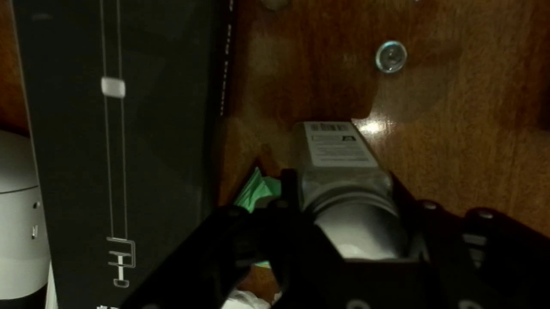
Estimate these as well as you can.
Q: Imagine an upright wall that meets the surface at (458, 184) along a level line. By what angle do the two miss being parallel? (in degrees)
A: 90 deg
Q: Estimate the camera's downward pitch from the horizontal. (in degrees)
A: 67 deg
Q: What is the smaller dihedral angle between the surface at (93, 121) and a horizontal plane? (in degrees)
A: 0 deg
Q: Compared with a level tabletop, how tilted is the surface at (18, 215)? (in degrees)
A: 67 deg
